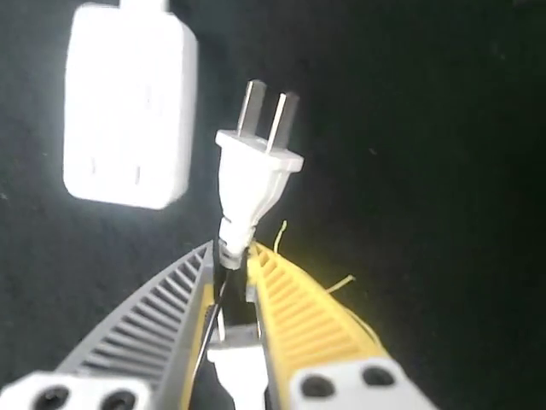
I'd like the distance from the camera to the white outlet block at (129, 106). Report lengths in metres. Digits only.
0.093
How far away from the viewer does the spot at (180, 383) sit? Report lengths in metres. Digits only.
0.084
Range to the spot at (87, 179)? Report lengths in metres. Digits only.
0.099
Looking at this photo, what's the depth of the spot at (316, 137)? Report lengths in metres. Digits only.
0.116
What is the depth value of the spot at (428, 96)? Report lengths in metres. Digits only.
0.109
